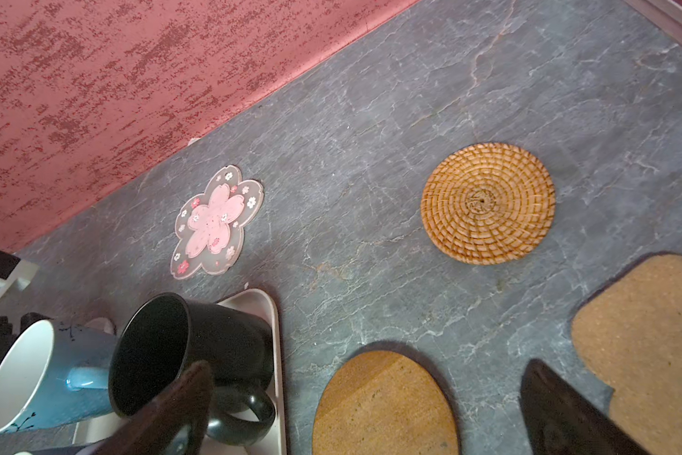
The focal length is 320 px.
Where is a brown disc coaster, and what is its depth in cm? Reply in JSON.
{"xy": [385, 419], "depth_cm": 22.5}
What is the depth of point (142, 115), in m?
0.510
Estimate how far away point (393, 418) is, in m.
0.223
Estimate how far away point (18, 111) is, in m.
0.464
